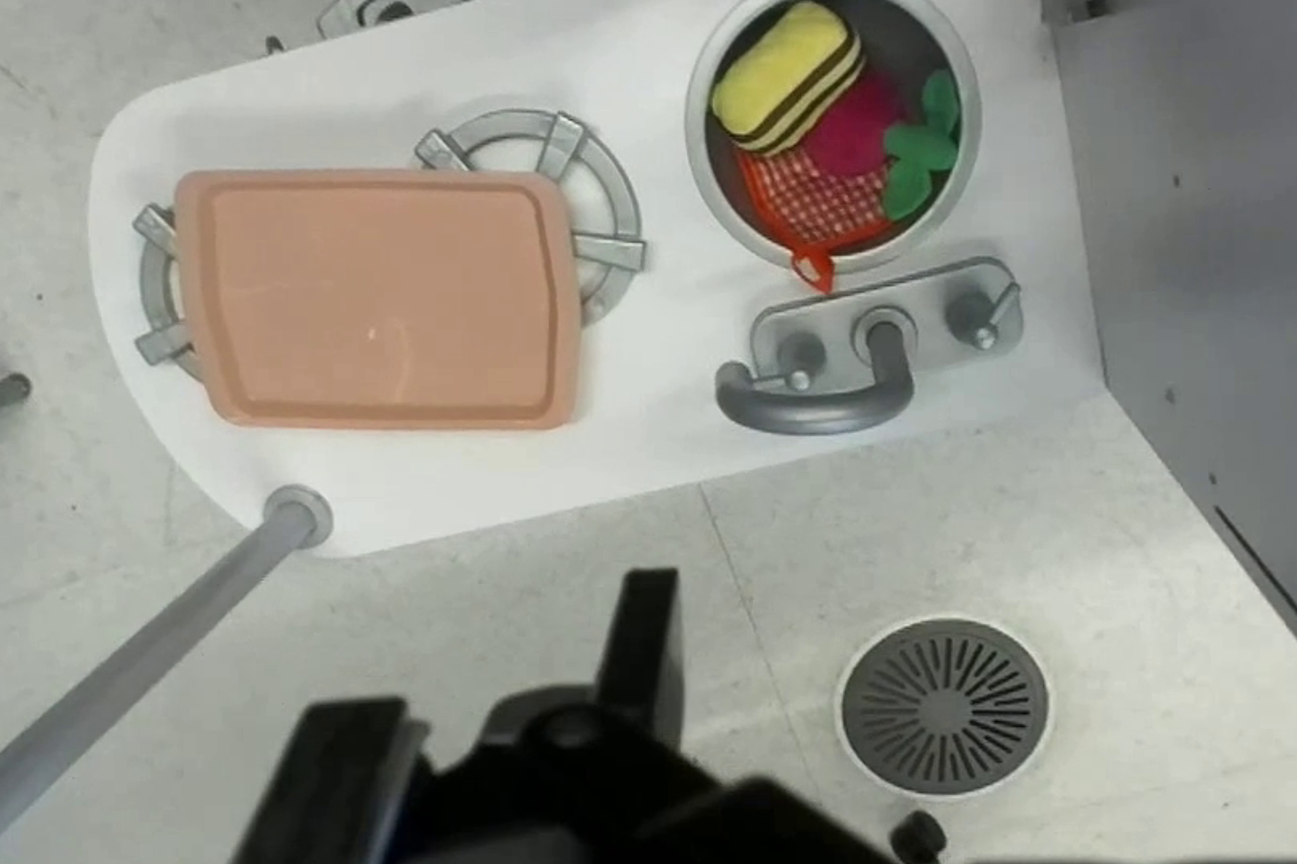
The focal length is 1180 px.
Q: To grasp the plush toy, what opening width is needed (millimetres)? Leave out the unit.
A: 53
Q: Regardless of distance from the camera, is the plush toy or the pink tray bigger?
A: pink tray
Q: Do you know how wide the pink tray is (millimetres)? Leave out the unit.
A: 150
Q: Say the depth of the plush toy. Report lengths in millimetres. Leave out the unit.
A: 642
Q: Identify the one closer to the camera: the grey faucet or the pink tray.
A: grey faucet
